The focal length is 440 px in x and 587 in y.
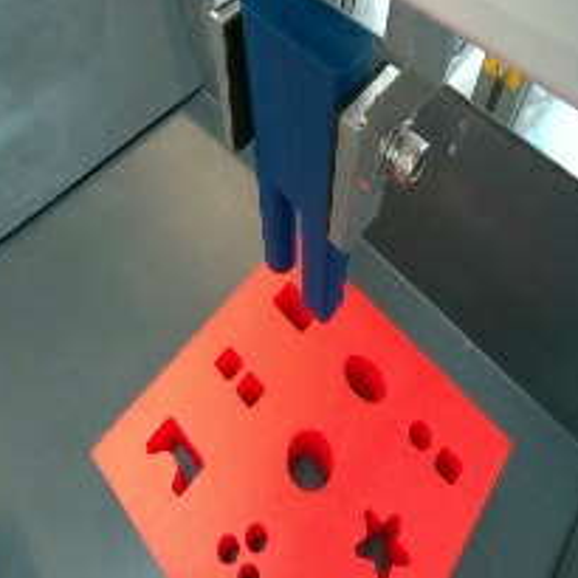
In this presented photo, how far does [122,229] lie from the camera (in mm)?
477

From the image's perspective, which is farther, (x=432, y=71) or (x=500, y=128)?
(x=500, y=128)

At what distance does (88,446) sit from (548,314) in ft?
1.323

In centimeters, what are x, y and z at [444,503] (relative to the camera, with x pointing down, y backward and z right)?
(11.7, -32.7, 11.2)

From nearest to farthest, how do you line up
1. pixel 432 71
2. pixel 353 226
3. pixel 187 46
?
pixel 432 71, pixel 353 226, pixel 187 46

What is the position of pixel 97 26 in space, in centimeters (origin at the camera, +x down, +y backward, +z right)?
(-23.3, -49.9, -22.7)

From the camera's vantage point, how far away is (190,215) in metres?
0.490

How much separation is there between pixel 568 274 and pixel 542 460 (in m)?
0.128

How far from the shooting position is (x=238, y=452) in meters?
0.334

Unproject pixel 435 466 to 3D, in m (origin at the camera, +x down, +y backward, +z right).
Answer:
(0.106, -0.358, 0.116)

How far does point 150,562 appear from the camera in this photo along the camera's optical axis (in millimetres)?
346

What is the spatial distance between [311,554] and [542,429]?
0.238 meters

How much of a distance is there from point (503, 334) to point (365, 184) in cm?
34.8

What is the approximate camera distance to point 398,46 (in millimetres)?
101

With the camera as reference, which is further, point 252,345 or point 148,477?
point 252,345

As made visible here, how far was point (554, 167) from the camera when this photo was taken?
33.7 cm

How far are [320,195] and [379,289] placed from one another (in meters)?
0.337

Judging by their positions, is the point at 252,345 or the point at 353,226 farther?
the point at 252,345

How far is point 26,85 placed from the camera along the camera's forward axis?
465 mm

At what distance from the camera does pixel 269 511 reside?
318 millimetres

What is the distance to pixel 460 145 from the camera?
37.3 cm

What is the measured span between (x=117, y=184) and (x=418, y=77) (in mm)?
467

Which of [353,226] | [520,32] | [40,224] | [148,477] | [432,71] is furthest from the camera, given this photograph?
[40,224]
